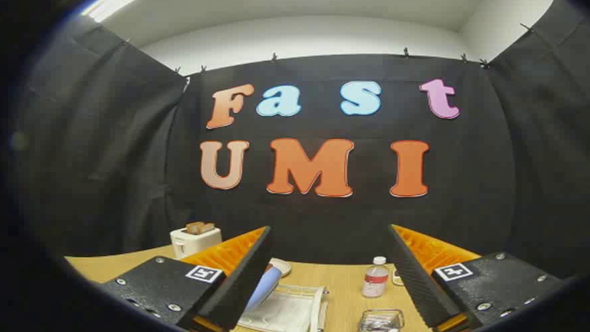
distance from camera to the wooden table at (345, 299)	537 millimetres
distance from camera to the white toaster at (195, 239)	641 millimetres
distance from camera to the spot at (348, 156)	822 millimetres
distance from camera to the spot at (156, 224)	905 millimetres
distance from camera to the spot at (251, 132)	954 millimetres
distance from camera to the spot at (173, 118)	1079 millimetres
